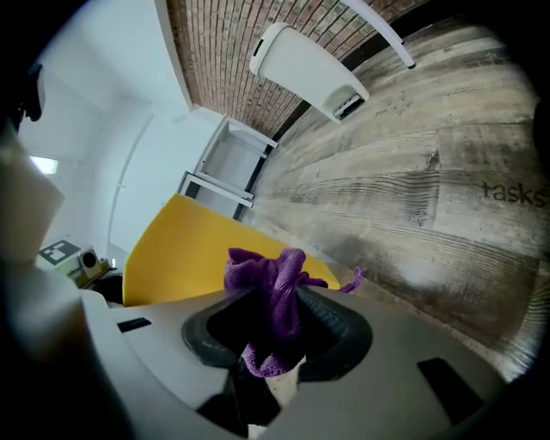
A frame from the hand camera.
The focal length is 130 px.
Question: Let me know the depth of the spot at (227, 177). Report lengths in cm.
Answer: 180.9 cm.

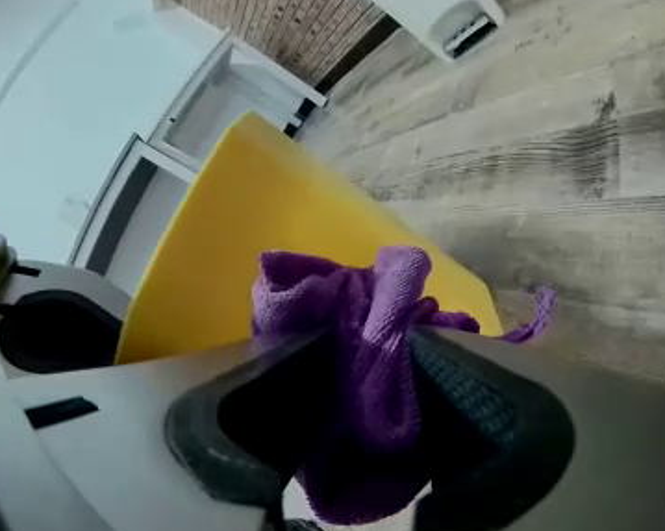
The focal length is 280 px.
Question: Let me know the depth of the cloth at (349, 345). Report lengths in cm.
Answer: 11.0 cm.

